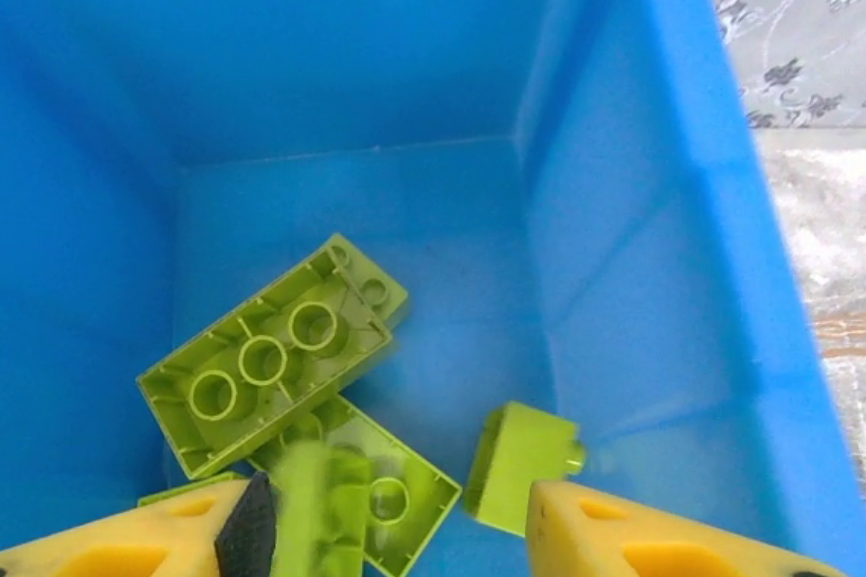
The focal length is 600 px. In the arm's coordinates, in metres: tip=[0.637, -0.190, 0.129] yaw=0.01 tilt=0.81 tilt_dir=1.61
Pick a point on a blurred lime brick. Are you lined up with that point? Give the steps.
Blurred lime brick: at (312, 539)
Going straight down, the gripper lands at: (405, 515)
Offset right in the image: about -0.022 m
Offset up in the image: about -0.006 m
Image right, in the arm's axes = (cos(yaw), sin(yaw)) = (cos(0.01), sin(0.01)) = (1.000, 0.010)
Image up, in the arm's axes = (-sin(yaw), cos(yaw)) = (-0.010, 1.000)
Move = offset right * image right + offset up * image up = -0.022 * (1.000, 0.010) + (-0.006) * (-0.010, 1.000) = (-0.022, -0.006) m
Target = tip + move = (0.637, -0.190) + (-0.022, -0.006) = (0.615, -0.196) m
Distance to move = sqrt((-0.022)^2 + (-0.006)^2) = 0.023 m
Lined up (within 0.02 m)? 0.023 >= 0.02, so no
